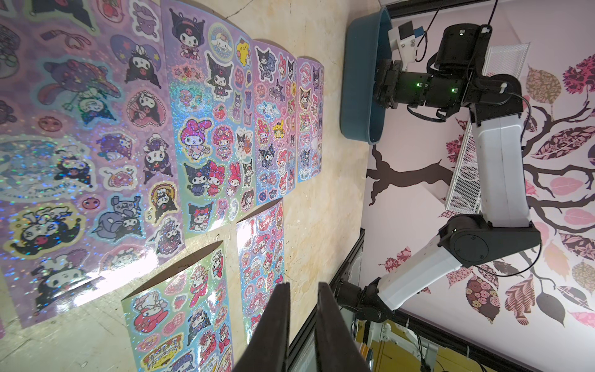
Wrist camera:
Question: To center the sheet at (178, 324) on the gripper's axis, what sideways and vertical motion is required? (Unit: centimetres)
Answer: Move the gripper 10.5 cm to the left and 10.0 cm down.

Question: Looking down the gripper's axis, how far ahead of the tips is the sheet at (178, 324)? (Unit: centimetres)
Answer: 4.5 cm more.

